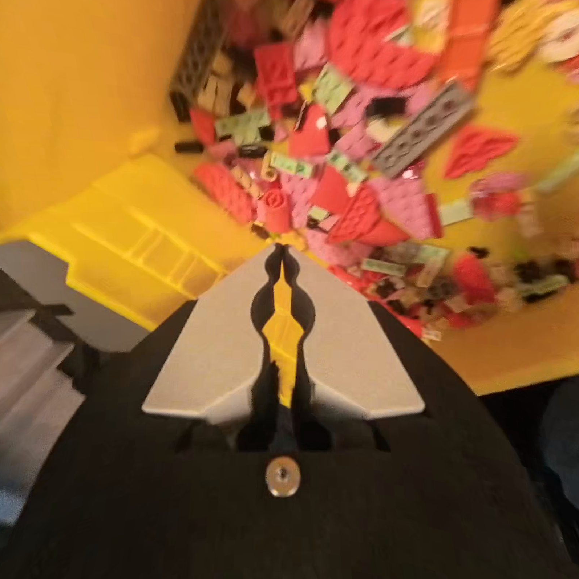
Q: Out of pixel [503, 11] and pixel [229, 222], which is closer in?
A: pixel [503, 11]
Q: Out of pixel [256, 362] and pixel [489, 131], which is closer in?
A: pixel [256, 362]
Q: Out of pixel [428, 84] and pixel [15, 335], which is closer in?
A: pixel [428, 84]
Q: Is pixel [318, 295] nearer than 4 centimetres to the camera or not?
A: no
Q: How much distance lies between pixel [318, 295] and pixel [15, 335], point to point? Report lengths in centimeters. Leave out the unit.
A: 261.8
Q: So how far is pixel [428, 84] from pixel [229, 222]? Report lengths in centimeters. Leave out the unit.
A: 13.5
